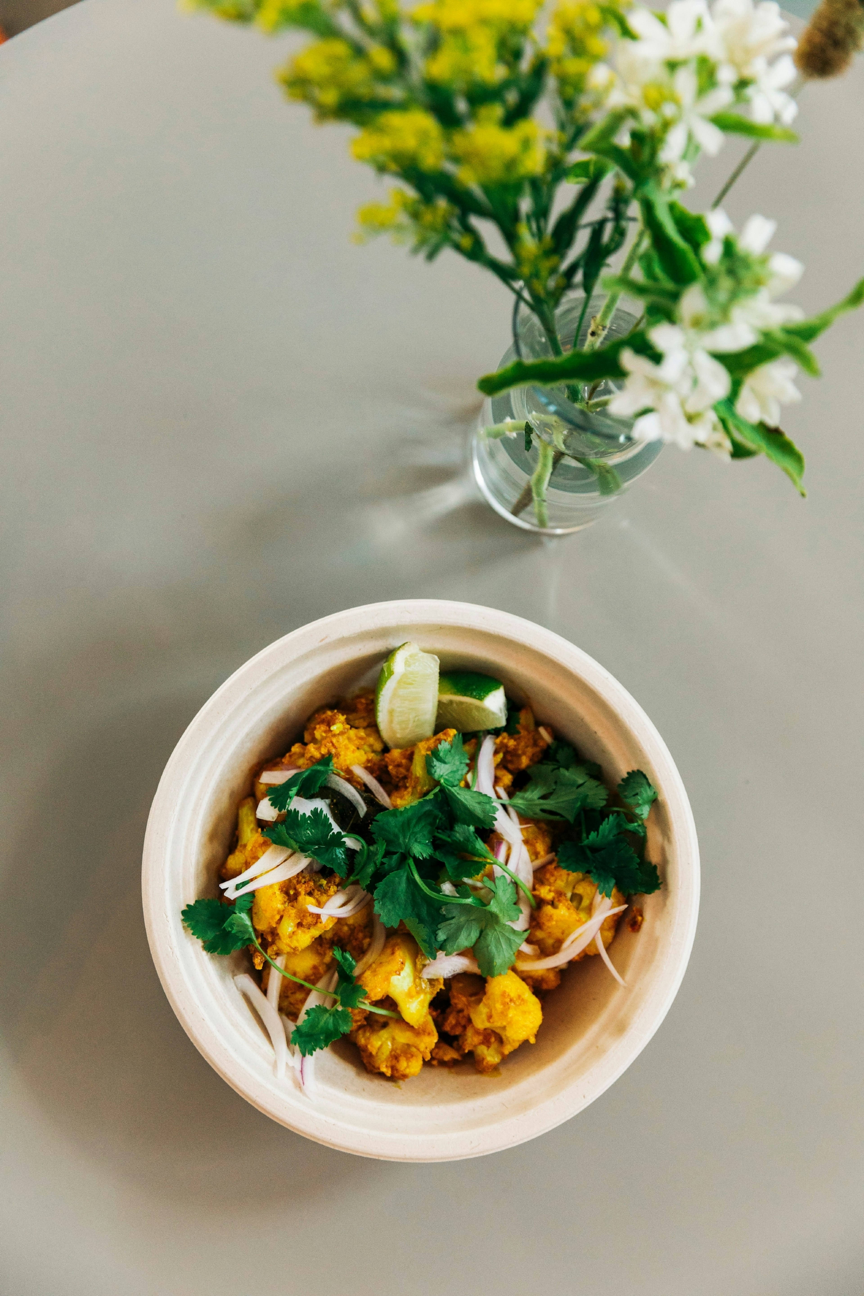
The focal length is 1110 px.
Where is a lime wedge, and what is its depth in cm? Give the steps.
Position in the image: (407, 696)
Edge pixels: (400, 745), (413, 644)
Size in pixels = sqrt((413 - 400)**2 + (745 - 644)**2) = 102 px
True size ~ 3.6 cm
Depth = focal length * true size / size in pixels = 1110 * 3.6 / 102 = 39.2 cm
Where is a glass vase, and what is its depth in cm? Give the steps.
Position in the image: (557, 434)
Edge pixels: (544, 533), (575, 294)
Size in pixels = sqrt((575 - 544)**2 + (533 - 294)**2) = 241 px
True size ~ 8.5 cm
Depth = focal length * true size / size in pixels = 1110 * 8.5 / 241 = 39.1 cm
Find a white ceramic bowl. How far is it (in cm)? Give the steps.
Position in the image: (586, 988)
Edge pixels: (286, 638), (543, 1132)
Size in pixels = sqrt((543 - 286)**2 + (1132 - 638)**2) = 557 px
True size ~ 19.2 cm
Depth = focal length * true size / size in pixels = 1110 * 19.2 / 557 = 38.3 cm
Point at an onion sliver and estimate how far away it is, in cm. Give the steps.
Position in the image: (266, 1019)
Edge pixels: (244, 972), (284, 1073)
Size in pixels = sqrt((284 - 244)**2 + (1073 - 972)**2) = 109 px
True size ~ 3.8 cm
Depth = focal length * true size / size in pixels = 1110 * 3.8 / 109 = 38.7 cm
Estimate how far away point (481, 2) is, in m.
0.232
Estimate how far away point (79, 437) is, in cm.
47.5
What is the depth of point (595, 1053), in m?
0.371
